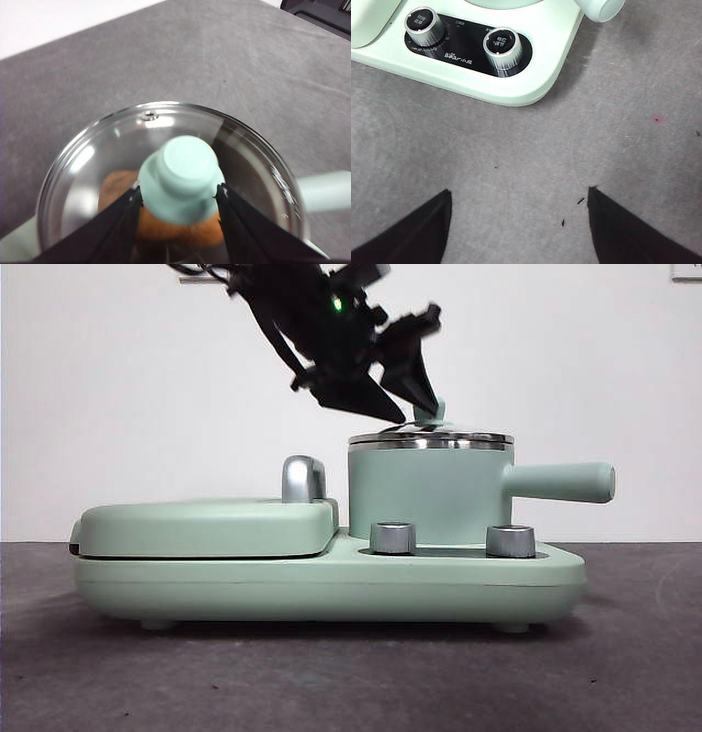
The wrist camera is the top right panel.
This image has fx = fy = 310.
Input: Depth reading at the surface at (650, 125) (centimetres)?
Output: 30.7 cm
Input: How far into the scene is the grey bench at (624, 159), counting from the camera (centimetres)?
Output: 29.8 cm
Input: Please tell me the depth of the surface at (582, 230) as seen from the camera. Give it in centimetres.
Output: 28.0 cm
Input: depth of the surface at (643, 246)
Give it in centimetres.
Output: 8.1 cm
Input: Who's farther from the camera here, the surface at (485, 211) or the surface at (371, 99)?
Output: The surface at (371, 99)
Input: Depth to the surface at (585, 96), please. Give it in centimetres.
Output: 32.8 cm
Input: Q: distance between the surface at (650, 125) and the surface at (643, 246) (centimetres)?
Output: 24.6 cm
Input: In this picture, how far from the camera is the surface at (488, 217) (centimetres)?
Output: 29.5 cm
